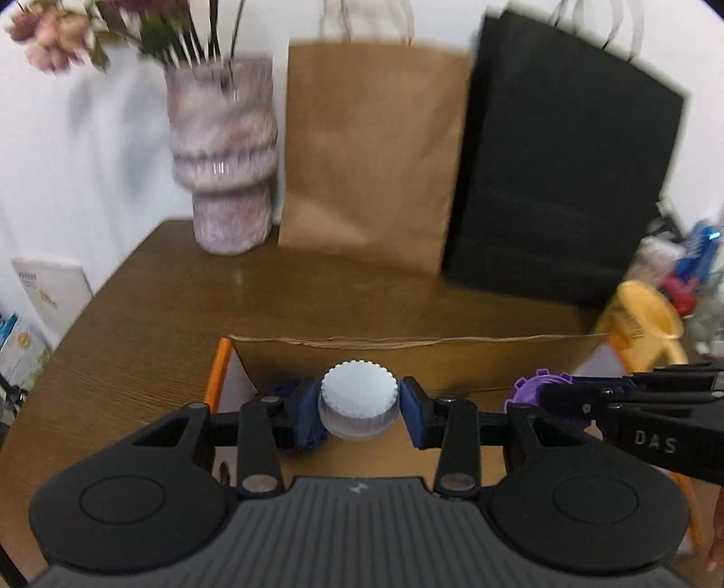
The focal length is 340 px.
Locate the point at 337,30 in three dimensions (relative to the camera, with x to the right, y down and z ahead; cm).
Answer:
(-2.7, -32.2, 30.4)

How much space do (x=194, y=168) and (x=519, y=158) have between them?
341 mm

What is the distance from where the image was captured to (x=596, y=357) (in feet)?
0.857

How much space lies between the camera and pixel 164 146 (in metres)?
0.417

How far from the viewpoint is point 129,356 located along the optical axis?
27.3 cm

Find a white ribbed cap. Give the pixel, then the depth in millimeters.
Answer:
(359, 398), 130 millimeters

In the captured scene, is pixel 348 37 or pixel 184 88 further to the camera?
pixel 348 37

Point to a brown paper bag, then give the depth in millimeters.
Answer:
(371, 149), 345 millimeters

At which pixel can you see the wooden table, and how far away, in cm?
[135,339], 28.8 cm

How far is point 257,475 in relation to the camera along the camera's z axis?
62mm

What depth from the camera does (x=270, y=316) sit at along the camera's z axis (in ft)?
1.097

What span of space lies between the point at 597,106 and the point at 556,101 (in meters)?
0.050

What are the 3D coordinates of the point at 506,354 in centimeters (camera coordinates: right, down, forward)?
(11.7, 4.3, 25.3)

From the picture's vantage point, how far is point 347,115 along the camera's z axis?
331mm

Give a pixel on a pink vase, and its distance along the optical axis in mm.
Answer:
(224,158), 313 mm

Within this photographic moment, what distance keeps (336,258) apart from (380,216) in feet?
0.250

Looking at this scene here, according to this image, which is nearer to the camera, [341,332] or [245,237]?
[341,332]

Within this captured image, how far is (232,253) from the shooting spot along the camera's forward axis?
404mm

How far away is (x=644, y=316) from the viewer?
289 mm

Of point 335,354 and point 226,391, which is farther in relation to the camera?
point 335,354

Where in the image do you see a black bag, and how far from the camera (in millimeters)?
(565, 172), 289 millimeters

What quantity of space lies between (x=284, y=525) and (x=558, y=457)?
0.060m

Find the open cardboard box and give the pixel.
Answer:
(407, 341)
